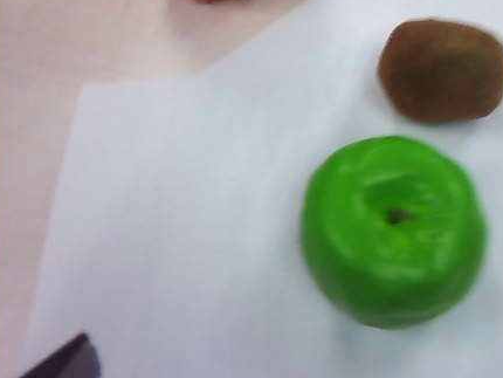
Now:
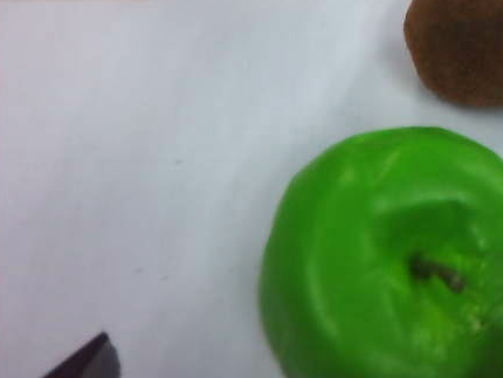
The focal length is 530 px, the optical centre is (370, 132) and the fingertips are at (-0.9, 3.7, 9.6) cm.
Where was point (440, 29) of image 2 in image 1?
[399, 74]
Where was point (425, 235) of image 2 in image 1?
[394, 197]
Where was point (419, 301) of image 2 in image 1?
[391, 230]
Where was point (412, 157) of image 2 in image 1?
[381, 153]
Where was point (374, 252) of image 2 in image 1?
[364, 207]
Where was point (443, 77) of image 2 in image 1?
[407, 105]
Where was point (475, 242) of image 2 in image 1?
[421, 197]
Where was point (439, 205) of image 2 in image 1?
[399, 178]
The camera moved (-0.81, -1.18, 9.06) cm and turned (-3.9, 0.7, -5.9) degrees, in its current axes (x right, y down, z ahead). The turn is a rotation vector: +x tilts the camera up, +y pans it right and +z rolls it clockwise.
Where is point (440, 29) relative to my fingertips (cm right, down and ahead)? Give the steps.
Same point in image 1: (399, 74)
Lens distortion: small
Corrected for the turn = (399, 74) rotated by (3.9, -0.7, 5.9) degrees = (400, 40)
Disparity in x = 400 - 440 = -40 px
Pixels from centre = 400 - 370 = 30 px
Depth = (focal length * move right - pixels from centre * move ahead) / disparity = (530 * (-0.81) - 30 * 9.06) / (-40) = (-429.3 - 271.8) / (-40) = -701.1 / (-40) = 17.5 cm
Right of the camera = (x - centre x) * depth / focal length = (440 - 370) * 17.5 / 530 = 2.3 cm
Down from the camera = (y - centre y) * depth / focal length = (29 - 132) * 17.5 / 530 = -3.4 cm
Offset = (right, down, depth) - fingertips = (2.3, -3.4, 17.5) - (-0.9, 3.7, 9.6) = (3.2, -7.1, 7.9) cm
Between the fingers? no
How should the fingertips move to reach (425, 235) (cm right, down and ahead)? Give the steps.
Same point in image 1: (394, 197)
Lens distortion: small
Corrected for the turn = (394, 197) rotated by (3.9, -0.7, 5.9) degrees = (382, 162)
Disparity in y = 162 - 235 = -73 px
Pixels from centre = 162 - 132 = 30 px
Depth = (focal length * move down - pixels from centre * move ahead) / disparity = (530 * (-1.18) - 30 * 9.06) / (-73) = (-625.4 - 271.8) / (-73) = -897.2 / (-73) = 12.3 cm
Right of the camera = (x - centre x) * depth / focal length = (425 - 370) * 12.3 / 530 = 1.3 cm
Down from the camera = (y - centre y) * depth / focal length = (235 - 132) * 12.3 / 530 = 2.4 cm
Offset = (right, down, depth) - fingertips = (1.3, 2.4, 12.3) - (-0.9, 3.7, 9.6) = (2.2, -1.3, 2.7) cm
Between the fingers? no
